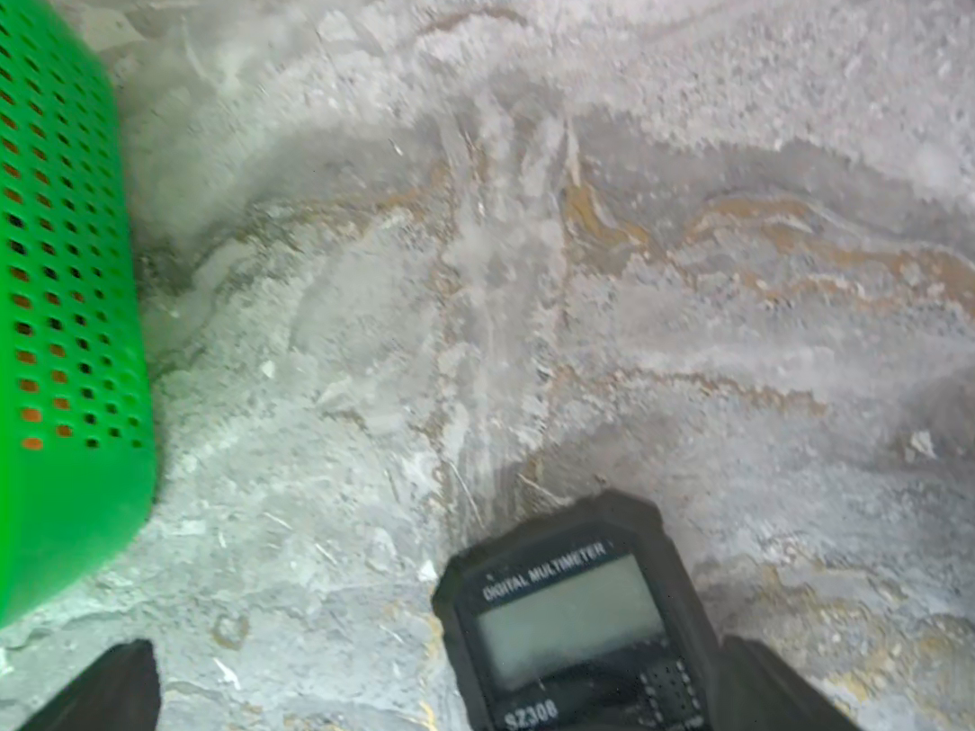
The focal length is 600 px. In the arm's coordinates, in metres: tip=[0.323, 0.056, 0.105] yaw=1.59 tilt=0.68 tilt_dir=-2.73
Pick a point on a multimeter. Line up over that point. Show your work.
Multimeter: at (573, 633)
Going straight down, the gripper lands at: (519, 583)
Gap right in the picture: about 0.014 m
Gap up in the picture: about -0.010 m
Picture right, in the arm's axes = (cos(yaw), sin(yaw)) = (cos(1.59), sin(1.59)) = (-0.019, 1.000)
Picture up, in the arm's axes = (-sin(yaw), cos(yaw)) = (-1.000, -0.019)
Move = gap right * picture right + gap up * picture up = 0.014 * (-0.019, 1.000) + (-0.010) * (-1.000, -0.019) = (0.010, 0.014) m
Goal = tip + move = (0.323, 0.056) + (0.010, 0.014) = (0.333, 0.070) m
Distance to move = sqrt(0.010^2 + 0.014^2) = 0.017 m
Already lined up (within 0.02 m)? 0.017 < 0.02, so yes
